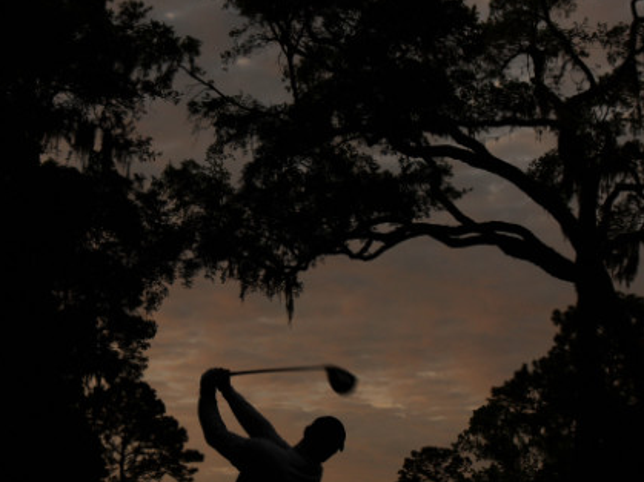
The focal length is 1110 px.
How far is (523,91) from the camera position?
78.6 feet

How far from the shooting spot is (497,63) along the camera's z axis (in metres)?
24.2

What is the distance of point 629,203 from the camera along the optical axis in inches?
935

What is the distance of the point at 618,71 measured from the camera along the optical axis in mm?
24359

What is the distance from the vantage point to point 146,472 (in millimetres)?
43819

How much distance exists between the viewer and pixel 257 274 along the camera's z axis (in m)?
23.5

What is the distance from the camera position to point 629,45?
2464 centimetres

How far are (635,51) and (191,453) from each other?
27.6 meters

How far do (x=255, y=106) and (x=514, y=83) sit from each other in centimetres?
565

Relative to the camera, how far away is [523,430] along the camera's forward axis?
144ft

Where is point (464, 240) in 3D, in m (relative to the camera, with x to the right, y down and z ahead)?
(3.06, -0.02, 23.59)

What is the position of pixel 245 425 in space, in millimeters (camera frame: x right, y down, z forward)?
(-350, 843, 5025)

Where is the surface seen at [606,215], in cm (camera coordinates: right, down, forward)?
(607, -54, 2348)

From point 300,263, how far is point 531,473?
854 inches

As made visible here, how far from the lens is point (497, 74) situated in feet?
79.3

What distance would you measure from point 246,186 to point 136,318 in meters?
3.63
